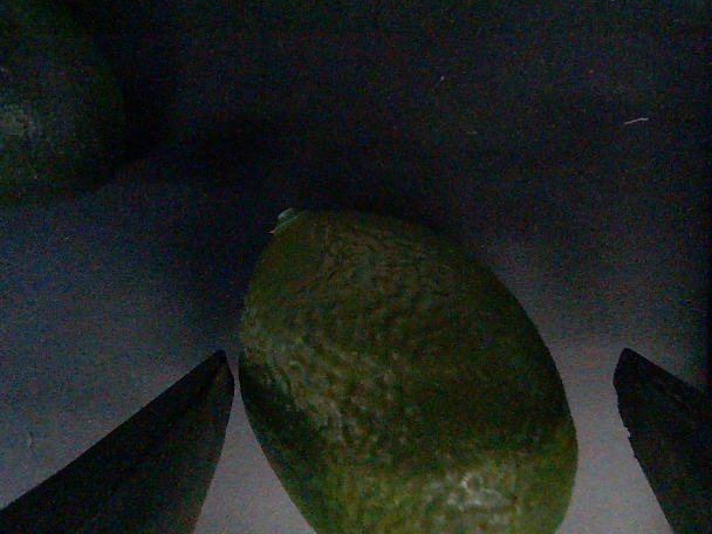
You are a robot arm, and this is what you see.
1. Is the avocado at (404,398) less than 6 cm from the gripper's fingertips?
yes
